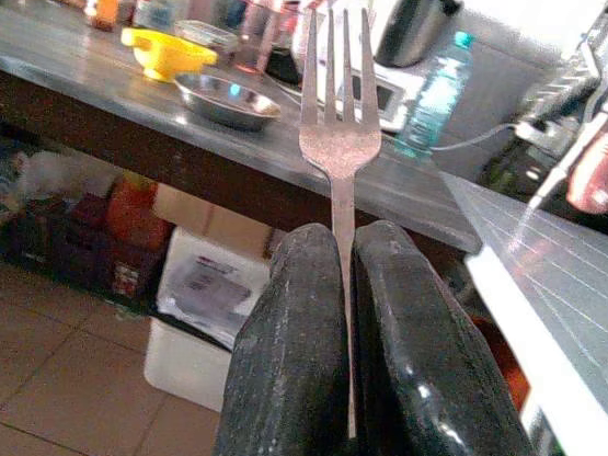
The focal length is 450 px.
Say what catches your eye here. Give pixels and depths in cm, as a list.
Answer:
- fork (339,132): 12.5 cm

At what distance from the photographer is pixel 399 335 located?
0.061 m

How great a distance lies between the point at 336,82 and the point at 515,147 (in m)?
1.010

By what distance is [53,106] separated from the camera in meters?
0.536

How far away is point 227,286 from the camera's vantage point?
103.4 centimetres

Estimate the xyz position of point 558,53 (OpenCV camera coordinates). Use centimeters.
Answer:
(63.7, -43.9, 109.2)

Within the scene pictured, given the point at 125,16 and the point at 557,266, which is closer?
the point at 557,266

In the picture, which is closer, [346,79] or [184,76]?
[346,79]

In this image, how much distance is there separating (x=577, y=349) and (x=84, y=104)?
0.579m

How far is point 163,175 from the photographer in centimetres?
58.4

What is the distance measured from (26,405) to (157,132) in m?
0.733

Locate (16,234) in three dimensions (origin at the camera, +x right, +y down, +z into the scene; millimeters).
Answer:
(-783, 16, 1189)

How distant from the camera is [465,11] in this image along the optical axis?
1.073 meters

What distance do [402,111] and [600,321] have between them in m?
0.553

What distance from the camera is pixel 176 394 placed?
105.6 cm

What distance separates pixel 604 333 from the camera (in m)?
0.431

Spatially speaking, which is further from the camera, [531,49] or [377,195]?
[531,49]

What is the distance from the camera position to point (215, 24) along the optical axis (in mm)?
1103
